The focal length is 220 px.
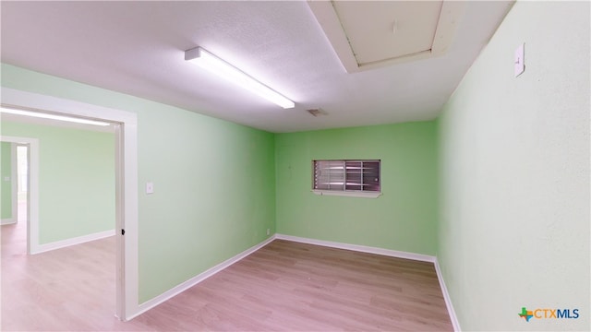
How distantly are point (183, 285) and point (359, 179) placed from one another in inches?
129

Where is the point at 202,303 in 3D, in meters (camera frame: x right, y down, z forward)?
(-1.06, 1.57, 2.53)

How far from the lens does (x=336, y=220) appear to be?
4.32 m

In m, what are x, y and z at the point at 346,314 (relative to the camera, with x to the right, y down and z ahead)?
(0.54, 1.57, 2.34)

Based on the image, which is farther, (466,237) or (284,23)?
(466,237)

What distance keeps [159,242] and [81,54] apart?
6.45ft

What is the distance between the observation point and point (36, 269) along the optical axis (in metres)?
3.29

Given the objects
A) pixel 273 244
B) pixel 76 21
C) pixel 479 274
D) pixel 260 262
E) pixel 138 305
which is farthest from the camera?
pixel 273 244

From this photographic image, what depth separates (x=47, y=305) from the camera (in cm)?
242

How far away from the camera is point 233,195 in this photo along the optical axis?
371cm

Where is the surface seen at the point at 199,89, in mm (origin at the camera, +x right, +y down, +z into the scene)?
(-914, -728, 2121)

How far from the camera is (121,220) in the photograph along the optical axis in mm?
2252

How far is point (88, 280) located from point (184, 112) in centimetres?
262

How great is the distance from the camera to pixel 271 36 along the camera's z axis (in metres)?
1.26

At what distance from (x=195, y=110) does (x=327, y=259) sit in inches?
121

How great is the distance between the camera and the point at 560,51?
713 millimetres

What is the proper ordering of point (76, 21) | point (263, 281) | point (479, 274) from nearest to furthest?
point (76, 21), point (479, 274), point (263, 281)

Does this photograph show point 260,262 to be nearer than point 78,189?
Yes

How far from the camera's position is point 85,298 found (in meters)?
2.59

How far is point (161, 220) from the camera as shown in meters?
2.59

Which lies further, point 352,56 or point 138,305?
point 138,305

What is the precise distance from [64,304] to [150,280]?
970 mm

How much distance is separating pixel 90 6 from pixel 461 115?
2591 mm
